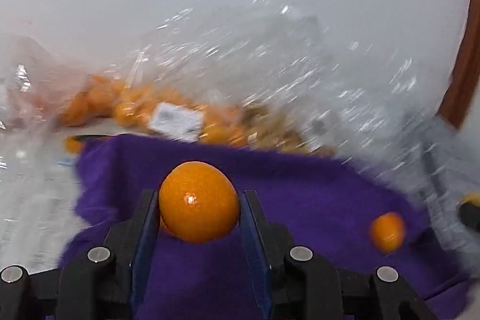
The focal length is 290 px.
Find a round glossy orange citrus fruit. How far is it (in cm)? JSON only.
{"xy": [199, 202], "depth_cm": 10.9}
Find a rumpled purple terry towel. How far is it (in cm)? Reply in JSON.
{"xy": [299, 188], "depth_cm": 30.3}
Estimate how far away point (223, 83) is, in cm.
38.5
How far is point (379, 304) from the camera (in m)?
0.055
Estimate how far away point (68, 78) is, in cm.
31.7
